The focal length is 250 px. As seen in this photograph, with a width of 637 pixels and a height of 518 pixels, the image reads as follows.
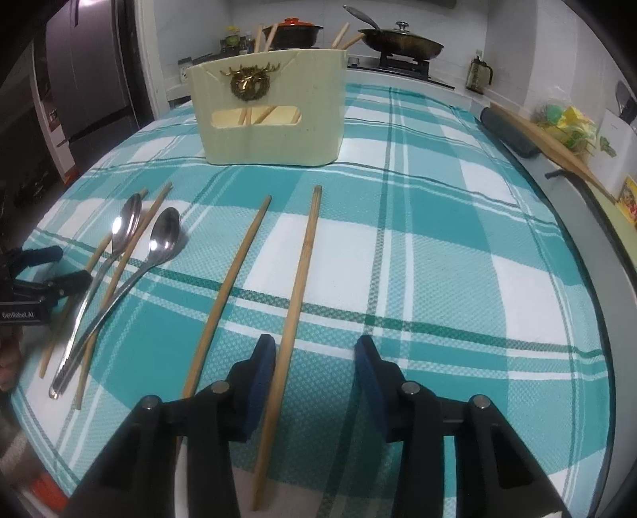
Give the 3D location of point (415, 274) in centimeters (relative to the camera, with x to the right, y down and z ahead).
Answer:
(6.6, -0.1, 15.2)

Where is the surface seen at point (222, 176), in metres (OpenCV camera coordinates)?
(-0.095, -0.103, 0.228)

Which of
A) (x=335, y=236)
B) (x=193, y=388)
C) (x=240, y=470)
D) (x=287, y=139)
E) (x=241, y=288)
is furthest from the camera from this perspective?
(x=287, y=139)

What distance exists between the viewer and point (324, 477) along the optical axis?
0.08 meters

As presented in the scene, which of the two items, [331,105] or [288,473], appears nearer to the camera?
[288,473]

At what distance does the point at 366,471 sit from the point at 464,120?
0.69 meters

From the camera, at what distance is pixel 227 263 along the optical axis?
0.16 metres

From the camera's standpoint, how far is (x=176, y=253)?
0.17 metres

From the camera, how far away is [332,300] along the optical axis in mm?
142

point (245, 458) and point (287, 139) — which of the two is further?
point (287, 139)

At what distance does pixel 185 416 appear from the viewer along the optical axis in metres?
0.06

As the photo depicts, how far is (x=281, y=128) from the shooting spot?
20.3cm

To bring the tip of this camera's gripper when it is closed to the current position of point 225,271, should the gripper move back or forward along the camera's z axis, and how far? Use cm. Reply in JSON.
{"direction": "forward", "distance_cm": 2.5}

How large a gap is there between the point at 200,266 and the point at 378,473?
0.16 m

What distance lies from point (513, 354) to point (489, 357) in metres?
0.02

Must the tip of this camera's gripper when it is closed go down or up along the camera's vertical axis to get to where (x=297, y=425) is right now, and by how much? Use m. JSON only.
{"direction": "down", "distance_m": 0.034}

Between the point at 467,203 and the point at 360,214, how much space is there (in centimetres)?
12.1

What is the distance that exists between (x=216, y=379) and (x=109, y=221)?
22.9 centimetres

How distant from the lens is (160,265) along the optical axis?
6.29 inches

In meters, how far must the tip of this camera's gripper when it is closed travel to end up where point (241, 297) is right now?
0.05

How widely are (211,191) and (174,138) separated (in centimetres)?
24.4

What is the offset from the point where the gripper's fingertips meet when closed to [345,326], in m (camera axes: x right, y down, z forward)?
(0.016, -0.009, 0.003)

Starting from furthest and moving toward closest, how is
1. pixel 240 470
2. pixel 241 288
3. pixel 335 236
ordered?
pixel 335 236 > pixel 241 288 > pixel 240 470

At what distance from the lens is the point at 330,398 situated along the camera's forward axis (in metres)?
0.11

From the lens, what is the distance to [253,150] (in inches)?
8.92

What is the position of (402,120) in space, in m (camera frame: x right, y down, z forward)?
(0.156, -0.277, 0.351)
